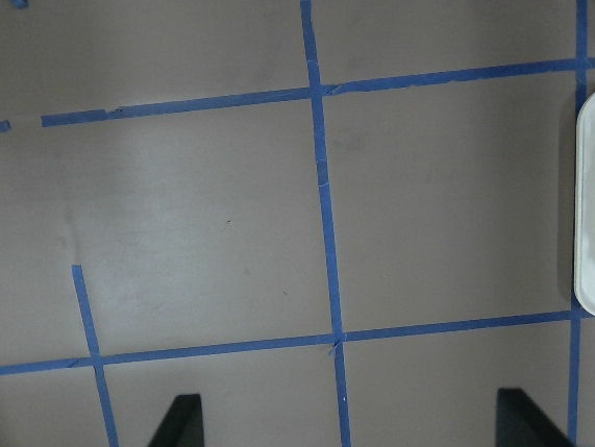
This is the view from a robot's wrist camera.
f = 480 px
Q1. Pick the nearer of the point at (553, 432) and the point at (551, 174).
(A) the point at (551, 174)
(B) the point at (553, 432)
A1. (B) the point at (553, 432)

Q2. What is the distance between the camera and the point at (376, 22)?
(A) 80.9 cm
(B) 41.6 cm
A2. (B) 41.6 cm

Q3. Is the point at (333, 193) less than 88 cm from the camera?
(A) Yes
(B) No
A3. (A) Yes

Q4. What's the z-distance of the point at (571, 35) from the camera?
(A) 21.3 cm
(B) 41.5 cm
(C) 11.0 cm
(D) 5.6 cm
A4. (B) 41.5 cm

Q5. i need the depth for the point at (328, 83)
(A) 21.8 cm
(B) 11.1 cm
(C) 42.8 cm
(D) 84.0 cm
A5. (C) 42.8 cm

